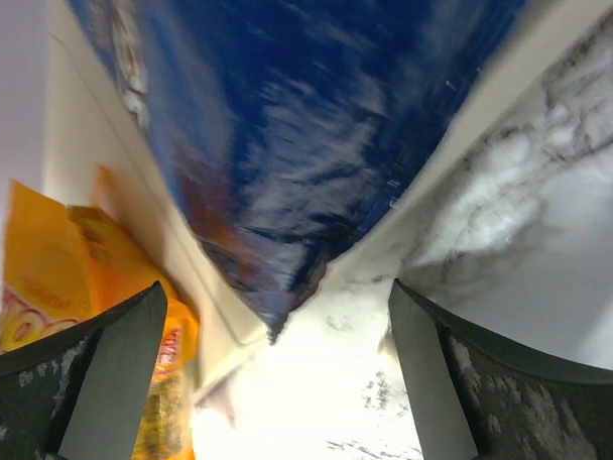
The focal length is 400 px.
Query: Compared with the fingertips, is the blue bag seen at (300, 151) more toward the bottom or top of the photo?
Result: The blue bag seen at (300, 151) is nearer the top of the photo than the fingertips.
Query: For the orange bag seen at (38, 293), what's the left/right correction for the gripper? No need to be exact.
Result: 0.13 m to the left or so.
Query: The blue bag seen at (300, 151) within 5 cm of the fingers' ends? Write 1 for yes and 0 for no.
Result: 0
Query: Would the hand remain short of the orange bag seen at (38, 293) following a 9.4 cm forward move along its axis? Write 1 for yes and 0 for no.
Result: 0
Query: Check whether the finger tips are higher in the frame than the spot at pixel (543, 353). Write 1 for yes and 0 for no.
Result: 1.
